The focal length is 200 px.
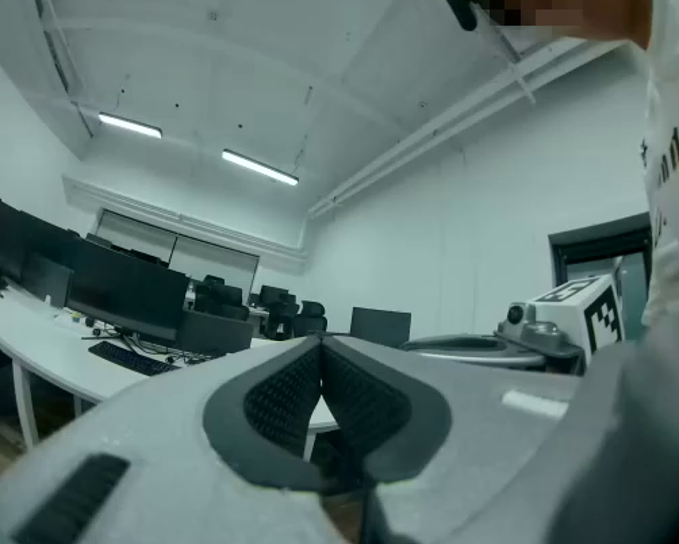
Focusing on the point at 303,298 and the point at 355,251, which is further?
the point at 303,298

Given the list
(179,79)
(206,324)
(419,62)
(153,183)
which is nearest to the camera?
(206,324)

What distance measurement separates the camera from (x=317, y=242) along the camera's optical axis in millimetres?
4279

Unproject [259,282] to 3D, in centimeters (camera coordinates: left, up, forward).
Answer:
(168.0, -24.3, 411.3)

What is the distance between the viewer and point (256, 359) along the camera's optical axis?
0.082 metres

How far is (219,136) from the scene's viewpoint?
2575 millimetres

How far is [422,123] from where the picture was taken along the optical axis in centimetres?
208.3

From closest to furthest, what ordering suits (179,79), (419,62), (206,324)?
1. (206,324)
2. (419,62)
3. (179,79)

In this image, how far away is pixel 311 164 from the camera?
318.7cm

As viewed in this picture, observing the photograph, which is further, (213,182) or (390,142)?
(213,182)

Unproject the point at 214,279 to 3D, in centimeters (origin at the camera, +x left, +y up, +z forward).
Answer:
(196.4, -16.8, 290.5)

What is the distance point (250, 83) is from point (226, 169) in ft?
6.889

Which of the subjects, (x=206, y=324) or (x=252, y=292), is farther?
(x=252, y=292)

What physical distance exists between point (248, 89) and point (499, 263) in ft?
10.756

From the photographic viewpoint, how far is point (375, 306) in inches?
98.53

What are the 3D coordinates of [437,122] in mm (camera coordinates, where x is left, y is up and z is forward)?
(-945, 1334, 1498)

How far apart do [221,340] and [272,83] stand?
271.8 centimetres

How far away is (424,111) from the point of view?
1904 millimetres

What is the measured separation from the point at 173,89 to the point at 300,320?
360.2cm

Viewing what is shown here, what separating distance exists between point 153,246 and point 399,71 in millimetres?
4971

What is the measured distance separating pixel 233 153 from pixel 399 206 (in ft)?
7.811

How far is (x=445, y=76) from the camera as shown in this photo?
1.416 m

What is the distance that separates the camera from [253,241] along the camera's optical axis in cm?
373.9
